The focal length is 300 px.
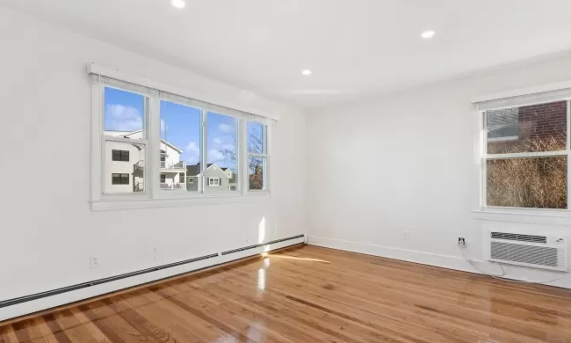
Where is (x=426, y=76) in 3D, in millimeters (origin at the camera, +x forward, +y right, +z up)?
(4018, 1815, 1217)

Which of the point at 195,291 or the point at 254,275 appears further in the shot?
the point at 254,275

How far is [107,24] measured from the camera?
2.62 m

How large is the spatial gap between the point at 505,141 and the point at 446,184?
2.71 ft

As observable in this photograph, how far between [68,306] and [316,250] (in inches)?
140

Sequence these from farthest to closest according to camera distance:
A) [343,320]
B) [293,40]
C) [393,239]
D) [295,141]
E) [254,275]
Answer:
[295,141] > [393,239] > [254,275] > [293,40] > [343,320]

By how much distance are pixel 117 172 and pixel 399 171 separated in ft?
12.5

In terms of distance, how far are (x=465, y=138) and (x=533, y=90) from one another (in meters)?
0.82

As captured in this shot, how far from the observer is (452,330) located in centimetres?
233

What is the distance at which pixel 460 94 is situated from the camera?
4099 millimetres

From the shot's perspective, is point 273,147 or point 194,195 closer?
point 194,195

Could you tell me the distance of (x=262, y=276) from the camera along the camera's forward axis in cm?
355

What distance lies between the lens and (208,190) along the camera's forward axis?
13.2ft

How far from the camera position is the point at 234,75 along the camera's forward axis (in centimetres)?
389

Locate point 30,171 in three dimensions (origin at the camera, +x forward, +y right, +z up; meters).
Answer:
(2.40, -2.16, 0.00)

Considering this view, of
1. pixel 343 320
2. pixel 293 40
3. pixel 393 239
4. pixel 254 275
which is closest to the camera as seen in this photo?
pixel 343 320

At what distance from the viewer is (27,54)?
2.44 metres

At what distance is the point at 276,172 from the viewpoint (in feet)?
16.6

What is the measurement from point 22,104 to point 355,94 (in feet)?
13.4

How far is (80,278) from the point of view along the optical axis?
266cm

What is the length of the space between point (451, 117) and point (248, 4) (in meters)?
3.13

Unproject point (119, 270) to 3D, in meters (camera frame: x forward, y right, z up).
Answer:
(2.95, -1.72, -1.02)

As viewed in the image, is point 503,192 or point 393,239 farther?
point 393,239
